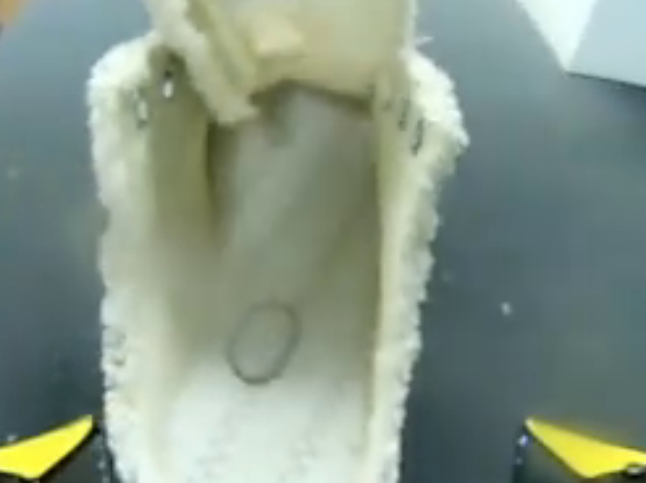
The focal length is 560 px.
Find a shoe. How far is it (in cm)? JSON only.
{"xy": [235, 208], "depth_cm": 22.4}
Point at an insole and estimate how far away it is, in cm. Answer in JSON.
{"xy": [263, 418], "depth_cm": 16.7}
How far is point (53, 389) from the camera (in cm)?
17.9
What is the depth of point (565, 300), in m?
0.221
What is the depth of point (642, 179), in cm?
27.8
